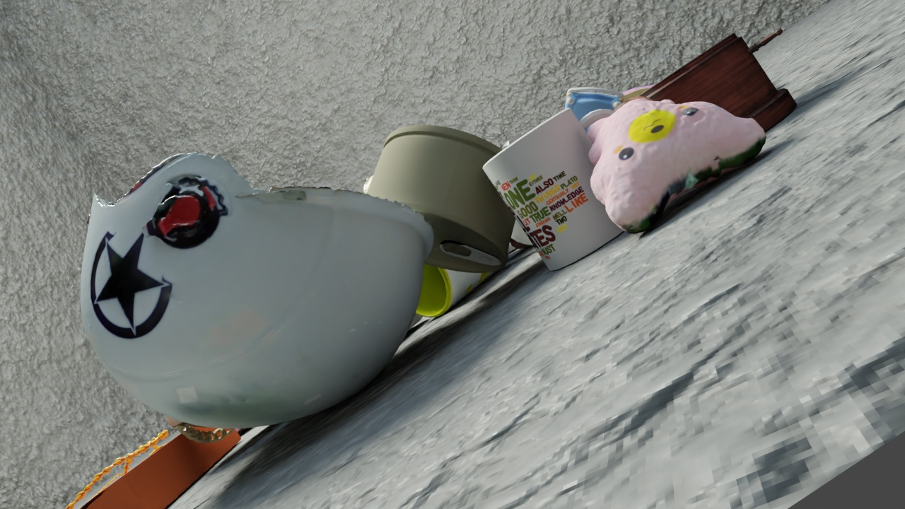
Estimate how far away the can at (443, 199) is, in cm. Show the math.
Edge pixels: (367, 193), (498, 193)
True size ≈ 10.9 cm
Apparent size = 498 - 367 = 131 px
Focal length ≈ 650 px
Distance = focal length · true size / apparent size = 650 · 10.9 / 131 = 54.1 cm
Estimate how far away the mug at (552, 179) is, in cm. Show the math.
Edge pixels: (523, 134), (598, 248)
True size ≈ 9.7 cm
Apparent size = √((598 - 523)² + (248 - 134)²) = 136 px
Distance = focal length · true size / apparent size = 650 · 9.7 / 136 = 46.4 cm
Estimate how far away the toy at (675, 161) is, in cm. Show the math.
Edge pixels: (609, 217), (754, 119)
True size ≈ 10.8 cm
Apparent size = √((754 - 609)² + (217 - 119)²) = 175 px
Distance = focal length · true size / apparent size = 650 · 10.8 / 175 = 40.1 cm
